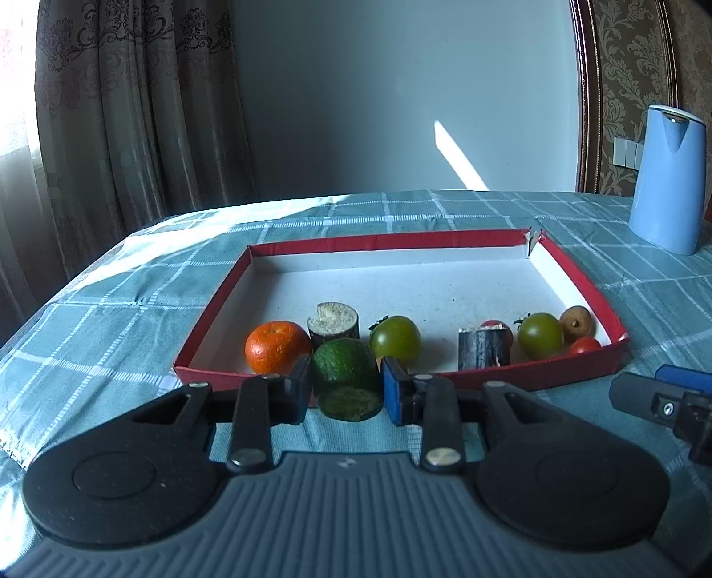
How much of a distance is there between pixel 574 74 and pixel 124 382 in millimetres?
1223

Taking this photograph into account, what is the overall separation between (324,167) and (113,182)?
29.18 inches

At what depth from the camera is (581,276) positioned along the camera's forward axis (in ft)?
0.80

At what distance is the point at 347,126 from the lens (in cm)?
108.0

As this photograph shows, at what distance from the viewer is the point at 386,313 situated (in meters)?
0.28

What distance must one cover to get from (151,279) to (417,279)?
12.77 inches

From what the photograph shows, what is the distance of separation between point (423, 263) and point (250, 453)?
0.30 meters

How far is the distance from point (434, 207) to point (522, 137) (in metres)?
0.66

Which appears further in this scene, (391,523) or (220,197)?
(220,197)

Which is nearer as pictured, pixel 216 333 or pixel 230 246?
pixel 216 333

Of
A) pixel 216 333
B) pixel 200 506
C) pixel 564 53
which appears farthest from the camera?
pixel 564 53

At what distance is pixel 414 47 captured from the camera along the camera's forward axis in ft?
2.86

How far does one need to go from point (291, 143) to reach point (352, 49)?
1.396ft

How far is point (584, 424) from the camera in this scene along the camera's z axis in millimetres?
60

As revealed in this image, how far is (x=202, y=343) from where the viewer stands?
0.752 feet

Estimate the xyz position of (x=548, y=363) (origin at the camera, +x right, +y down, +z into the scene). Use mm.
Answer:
(119, 49, 166)

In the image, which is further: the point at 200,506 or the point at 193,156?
the point at 193,156

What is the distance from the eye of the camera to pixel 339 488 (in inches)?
2.03

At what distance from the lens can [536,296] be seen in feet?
0.91

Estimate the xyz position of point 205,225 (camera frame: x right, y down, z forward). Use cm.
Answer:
(-25.1, -9.9, 54.5)

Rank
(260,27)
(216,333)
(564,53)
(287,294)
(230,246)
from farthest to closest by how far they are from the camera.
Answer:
(260,27) → (564,53) → (230,246) → (287,294) → (216,333)

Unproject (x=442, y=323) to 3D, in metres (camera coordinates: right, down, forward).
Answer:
(0.077, 0.034, 0.259)

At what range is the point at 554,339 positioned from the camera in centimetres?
19.2
